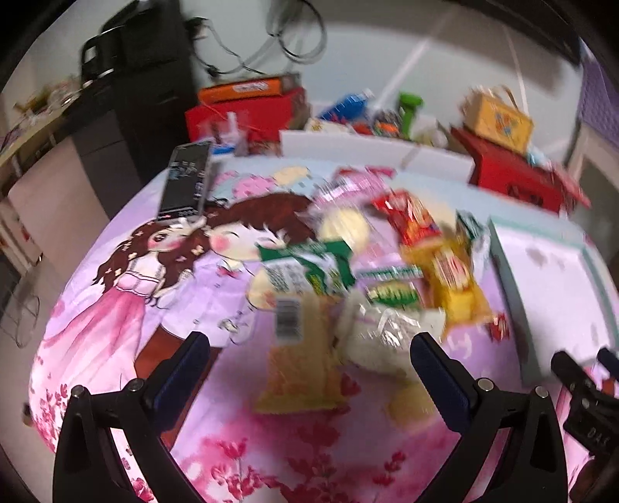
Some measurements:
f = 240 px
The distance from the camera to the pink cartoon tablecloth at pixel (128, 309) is 21.1 centimetres.
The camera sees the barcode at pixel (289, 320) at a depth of 16.9 centimetres.
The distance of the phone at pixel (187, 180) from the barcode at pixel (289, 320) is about 28.4 centimetres.
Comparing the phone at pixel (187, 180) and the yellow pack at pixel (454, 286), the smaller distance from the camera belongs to the yellow pack.
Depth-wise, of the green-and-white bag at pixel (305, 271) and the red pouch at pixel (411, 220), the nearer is the green-and-white bag.
